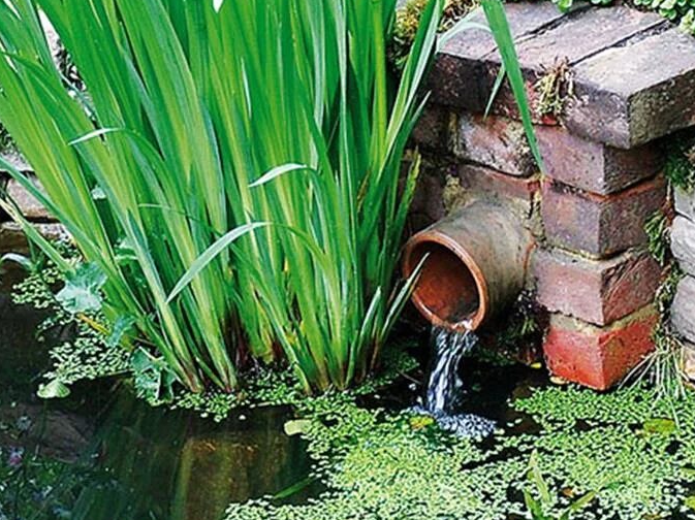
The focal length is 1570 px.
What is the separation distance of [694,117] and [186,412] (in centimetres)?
127

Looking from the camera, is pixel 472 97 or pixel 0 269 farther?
pixel 0 269

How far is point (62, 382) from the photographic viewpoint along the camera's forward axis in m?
3.67

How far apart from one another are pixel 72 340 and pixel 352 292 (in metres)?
0.86

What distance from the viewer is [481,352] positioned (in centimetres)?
363

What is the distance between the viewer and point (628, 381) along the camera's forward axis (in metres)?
3.48

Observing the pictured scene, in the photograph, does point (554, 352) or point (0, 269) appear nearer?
point (554, 352)

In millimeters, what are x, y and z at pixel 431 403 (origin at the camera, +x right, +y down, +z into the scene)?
(184, 318, 3460)

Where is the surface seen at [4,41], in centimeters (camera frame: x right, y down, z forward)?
(-67, -43, 311)

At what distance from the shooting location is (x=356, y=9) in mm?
3137

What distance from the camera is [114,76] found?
3.10 metres

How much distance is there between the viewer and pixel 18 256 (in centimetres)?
376

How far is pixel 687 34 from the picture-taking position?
10.7 ft

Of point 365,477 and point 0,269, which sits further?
point 0,269

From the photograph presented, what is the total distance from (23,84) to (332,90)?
2.00 ft

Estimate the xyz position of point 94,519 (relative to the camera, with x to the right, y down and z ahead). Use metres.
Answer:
(-0.52, 0.53, 3.24)

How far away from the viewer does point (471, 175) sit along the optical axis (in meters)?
3.55

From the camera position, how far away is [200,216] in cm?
325

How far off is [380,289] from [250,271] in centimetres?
30

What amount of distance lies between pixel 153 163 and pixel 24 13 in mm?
390

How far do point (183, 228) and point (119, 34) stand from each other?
0.42m
